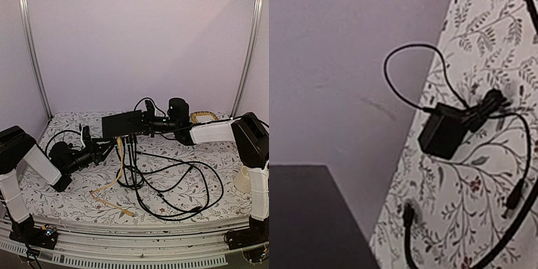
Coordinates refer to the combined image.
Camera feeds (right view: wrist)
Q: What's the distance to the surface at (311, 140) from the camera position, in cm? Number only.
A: 65.0
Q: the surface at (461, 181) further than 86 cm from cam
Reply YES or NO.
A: NO.
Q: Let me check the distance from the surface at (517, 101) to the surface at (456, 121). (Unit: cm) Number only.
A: 7.7
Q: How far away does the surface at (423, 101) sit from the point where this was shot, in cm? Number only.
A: 60.9
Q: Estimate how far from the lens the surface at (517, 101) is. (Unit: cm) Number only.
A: 42.0
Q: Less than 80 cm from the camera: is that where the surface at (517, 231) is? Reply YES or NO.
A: YES.
